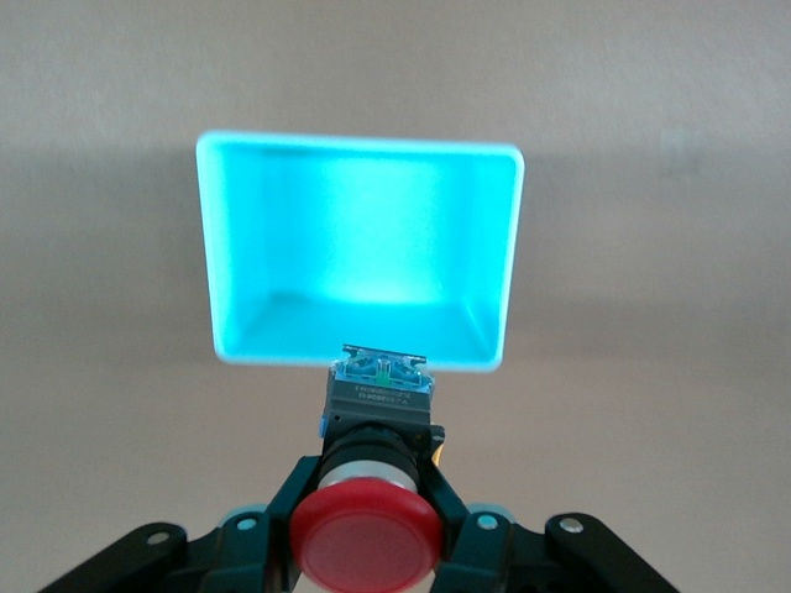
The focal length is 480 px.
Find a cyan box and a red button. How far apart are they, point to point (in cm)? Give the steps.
Cyan box: pixel (363, 241), depth ≈ 28.9 cm
Red button: pixel (366, 536), depth ≈ 11.2 cm
Gap across the image ≈ 9.3 cm
Depth gap = 28.9 − 11.2 = 17.7 cm
Straight-line distance = √(gap across the image² + depth gap²) = √(9.3² + 17.7²) = 20.0 cm
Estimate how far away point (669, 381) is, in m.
0.325
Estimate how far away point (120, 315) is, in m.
0.304
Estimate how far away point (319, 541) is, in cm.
11.3
